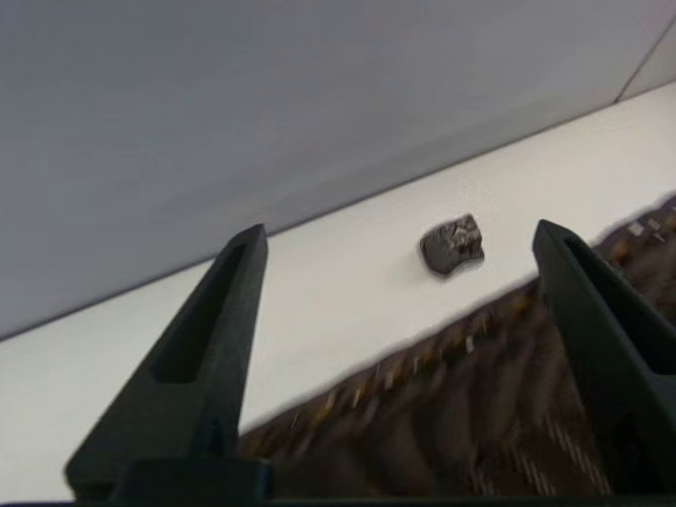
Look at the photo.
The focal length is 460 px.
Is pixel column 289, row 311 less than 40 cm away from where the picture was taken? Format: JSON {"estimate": true}
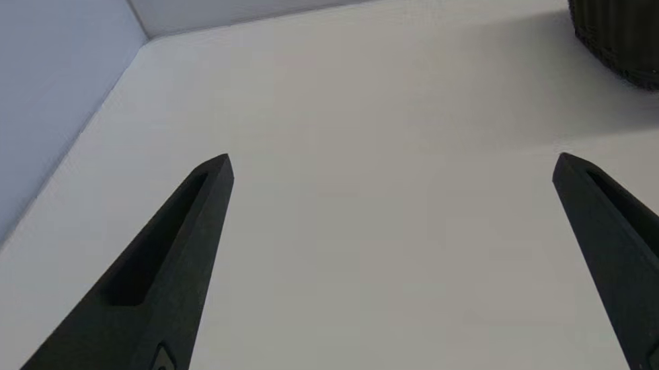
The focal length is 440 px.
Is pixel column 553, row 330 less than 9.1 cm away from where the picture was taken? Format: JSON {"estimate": false}
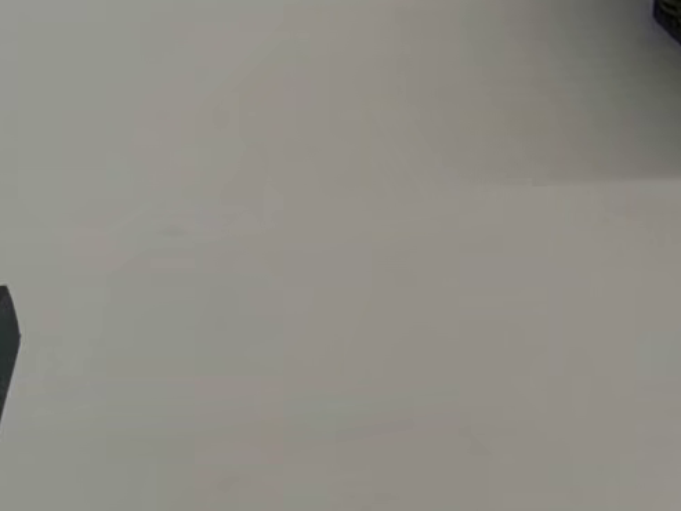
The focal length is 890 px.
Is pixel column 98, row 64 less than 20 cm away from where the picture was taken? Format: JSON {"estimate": false}
